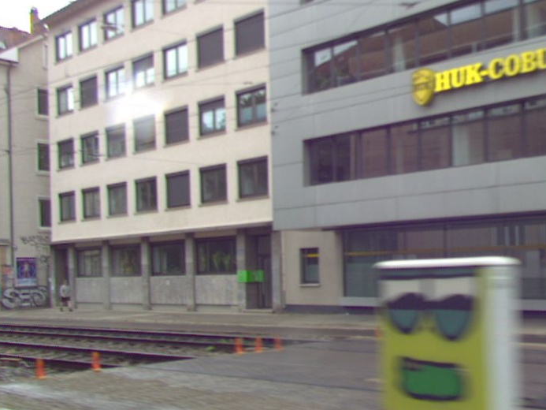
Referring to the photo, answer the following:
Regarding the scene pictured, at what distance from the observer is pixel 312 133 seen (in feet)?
88.7

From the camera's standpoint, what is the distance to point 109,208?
45185mm

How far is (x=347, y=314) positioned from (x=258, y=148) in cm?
935

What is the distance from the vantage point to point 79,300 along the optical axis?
47.4m

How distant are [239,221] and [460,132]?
14770 mm

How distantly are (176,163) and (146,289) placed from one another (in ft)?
21.3

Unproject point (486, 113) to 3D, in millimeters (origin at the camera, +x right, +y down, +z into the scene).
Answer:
(6503, -2742, 23569)

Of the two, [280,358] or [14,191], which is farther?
[14,191]

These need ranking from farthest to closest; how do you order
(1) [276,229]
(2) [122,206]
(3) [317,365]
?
(2) [122,206], (1) [276,229], (3) [317,365]

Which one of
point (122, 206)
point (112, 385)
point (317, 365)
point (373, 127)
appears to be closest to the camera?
point (112, 385)

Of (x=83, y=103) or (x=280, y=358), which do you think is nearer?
(x=280, y=358)

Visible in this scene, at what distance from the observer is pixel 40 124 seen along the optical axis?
53.7 meters

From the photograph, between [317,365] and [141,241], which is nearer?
[317,365]

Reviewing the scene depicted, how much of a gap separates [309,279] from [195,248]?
8222 millimetres

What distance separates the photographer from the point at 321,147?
29.6m

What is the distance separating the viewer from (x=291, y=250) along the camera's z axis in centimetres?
3241

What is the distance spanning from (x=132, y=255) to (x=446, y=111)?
87.8ft

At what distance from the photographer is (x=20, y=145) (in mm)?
52831

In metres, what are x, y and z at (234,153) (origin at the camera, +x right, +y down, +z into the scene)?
(-1.54, -2.17, 35.79)

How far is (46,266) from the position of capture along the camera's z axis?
53056 millimetres

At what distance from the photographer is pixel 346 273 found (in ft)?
98.7

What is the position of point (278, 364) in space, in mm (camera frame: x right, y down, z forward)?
(89, 2194, 11218)

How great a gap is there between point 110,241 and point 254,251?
40.4 feet
